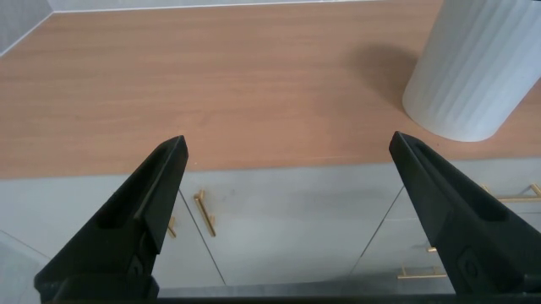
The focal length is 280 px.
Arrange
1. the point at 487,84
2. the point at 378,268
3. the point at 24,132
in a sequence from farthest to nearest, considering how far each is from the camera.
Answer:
the point at 378,268 → the point at 24,132 → the point at 487,84

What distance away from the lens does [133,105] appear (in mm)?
483

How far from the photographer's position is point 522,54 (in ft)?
1.025

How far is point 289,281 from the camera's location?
40.69 inches

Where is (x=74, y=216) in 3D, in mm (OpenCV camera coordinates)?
(-383, 119, 523)

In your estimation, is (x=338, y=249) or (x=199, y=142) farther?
(x=338, y=249)

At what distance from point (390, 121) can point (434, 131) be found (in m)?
0.069

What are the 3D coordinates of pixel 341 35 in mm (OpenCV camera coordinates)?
(175, -300, 677)

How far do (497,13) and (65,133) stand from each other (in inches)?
24.28

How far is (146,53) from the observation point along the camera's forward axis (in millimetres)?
606

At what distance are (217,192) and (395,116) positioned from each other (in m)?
0.334

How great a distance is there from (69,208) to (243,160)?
1.161 feet

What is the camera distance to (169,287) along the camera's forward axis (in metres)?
1.033

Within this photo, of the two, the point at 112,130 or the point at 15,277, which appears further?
the point at 15,277

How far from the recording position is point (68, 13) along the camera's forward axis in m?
0.764

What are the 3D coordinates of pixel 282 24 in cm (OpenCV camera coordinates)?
(3.1, -34.4, 71.2)

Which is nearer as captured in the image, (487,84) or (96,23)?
(487,84)

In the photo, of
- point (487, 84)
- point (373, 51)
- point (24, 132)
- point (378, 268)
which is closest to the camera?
point (487, 84)

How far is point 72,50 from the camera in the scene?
0.617 m

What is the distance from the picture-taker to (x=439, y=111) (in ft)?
1.334

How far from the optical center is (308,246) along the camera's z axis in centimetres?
72.2

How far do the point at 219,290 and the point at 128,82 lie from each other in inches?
33.32

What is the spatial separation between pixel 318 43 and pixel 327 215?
0.399 m
